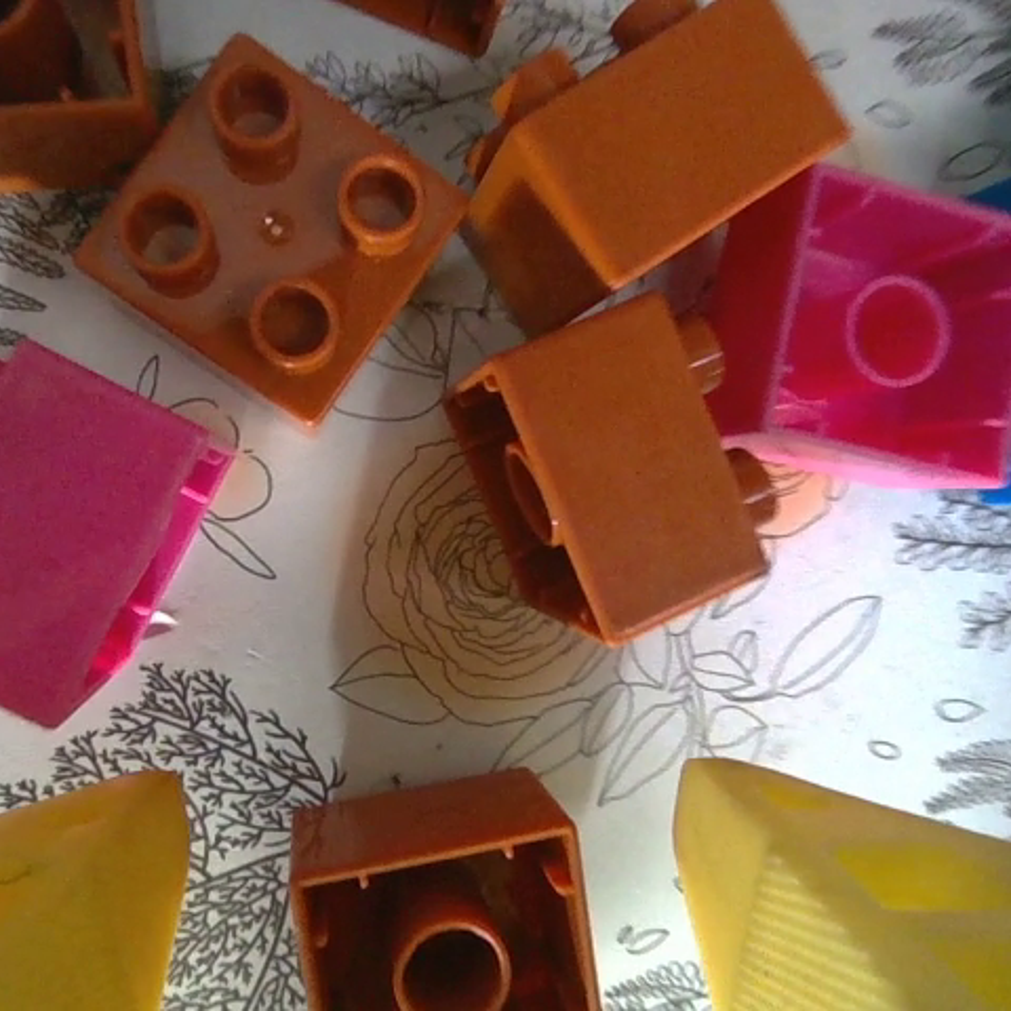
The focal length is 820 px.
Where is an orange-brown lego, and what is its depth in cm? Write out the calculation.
Position in the image: (607, 169)
Endpoints: (590, 75), (694, 239)
Size in the image = √((694 − 590)² + (239 − 75)²) = 194 px
Physical size ≈ 1.9 cm
Distance = focal length × physical size / size in the image = 820 × 1.9 / 194 = 8.0 cm
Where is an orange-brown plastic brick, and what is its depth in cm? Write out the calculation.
Position in the image: (439, 896)
Endpoints: (296, 923), (582, 886)
Size in the image = √((582 − 296)² + (923 − 886)²) = 288 px
Physical size ≈ 3.1 cm
Distance = focal length × physical size / size in the image = 820 × 3.1 / 288 = 8.8 cm
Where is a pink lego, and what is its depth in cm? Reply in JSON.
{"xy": [26, 578], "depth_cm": 7.4}
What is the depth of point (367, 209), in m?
0.090
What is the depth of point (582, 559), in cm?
8.1
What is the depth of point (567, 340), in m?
0.080
